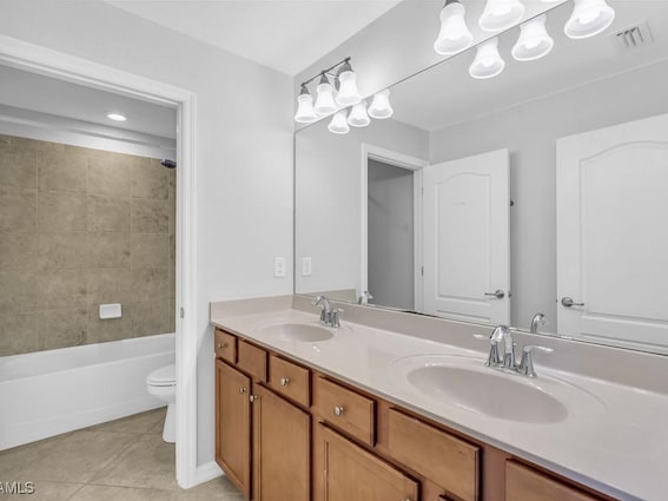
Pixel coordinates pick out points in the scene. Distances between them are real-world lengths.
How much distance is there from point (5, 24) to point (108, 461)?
2205mm

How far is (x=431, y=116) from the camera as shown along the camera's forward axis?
1.52 meters

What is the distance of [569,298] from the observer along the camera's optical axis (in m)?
1.13

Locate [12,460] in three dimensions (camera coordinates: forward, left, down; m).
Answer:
(2.02, 1.87, 1.22)

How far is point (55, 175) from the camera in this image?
281 centimetres

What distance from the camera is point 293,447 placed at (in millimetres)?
1272

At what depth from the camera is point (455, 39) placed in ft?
4.38

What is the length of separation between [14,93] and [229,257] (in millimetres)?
1963

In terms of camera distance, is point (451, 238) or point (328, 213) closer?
point (451, 238)

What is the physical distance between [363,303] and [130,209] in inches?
98.7

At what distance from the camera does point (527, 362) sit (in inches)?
40.9

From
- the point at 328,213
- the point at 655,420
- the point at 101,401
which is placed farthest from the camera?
the point at 101,401

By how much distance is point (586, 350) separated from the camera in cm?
104

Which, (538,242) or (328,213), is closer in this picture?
(538,242)

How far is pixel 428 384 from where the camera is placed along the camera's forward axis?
112 cm

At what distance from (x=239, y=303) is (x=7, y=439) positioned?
1733 millimetres

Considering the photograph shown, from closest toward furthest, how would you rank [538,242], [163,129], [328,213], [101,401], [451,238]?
[538,242] → [451,238] → [328,213] → [101,401] → [163,129]

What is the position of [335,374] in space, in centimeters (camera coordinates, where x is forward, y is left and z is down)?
(107, 0, 38)

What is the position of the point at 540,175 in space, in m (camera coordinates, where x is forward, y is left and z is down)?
(1.21, -0.70, -0.26)

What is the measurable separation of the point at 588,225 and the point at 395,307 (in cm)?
84

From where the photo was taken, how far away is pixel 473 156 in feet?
4.57

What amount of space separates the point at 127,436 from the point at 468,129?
2709 millimetres

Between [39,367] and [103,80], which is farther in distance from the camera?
[39,367]
